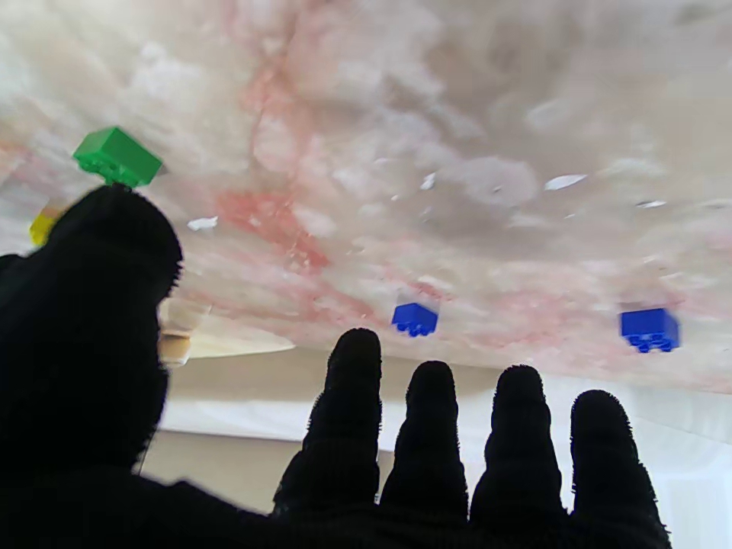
Question: Is it the case that pixel 119,83 is closer to the camera than pixel 679,104?
Answer: no

Question: What's the camera depth reading for pixel 526,33?
Answer: About 13.8 cm from the camera.

Question: Going by depth from the camera, is pixel 362,235 the nearer one relative to pixel 187,309?
Answer: yes

